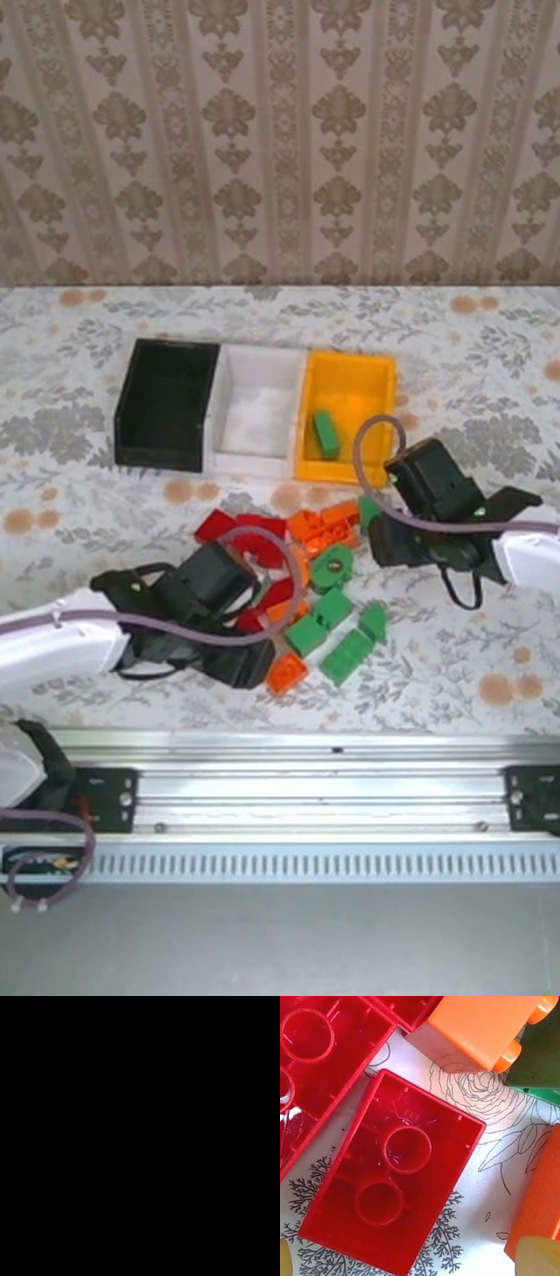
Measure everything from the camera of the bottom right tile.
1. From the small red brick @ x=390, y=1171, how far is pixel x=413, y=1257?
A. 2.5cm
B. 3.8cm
A
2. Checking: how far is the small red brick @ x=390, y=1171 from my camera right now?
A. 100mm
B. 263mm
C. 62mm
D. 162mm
A
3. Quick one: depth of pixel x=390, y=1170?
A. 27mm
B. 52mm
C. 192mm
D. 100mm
D
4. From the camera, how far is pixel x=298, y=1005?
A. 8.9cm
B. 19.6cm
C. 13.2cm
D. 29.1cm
A
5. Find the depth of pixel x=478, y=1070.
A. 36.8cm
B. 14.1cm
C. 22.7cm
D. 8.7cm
D
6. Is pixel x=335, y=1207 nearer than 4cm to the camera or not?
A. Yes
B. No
B
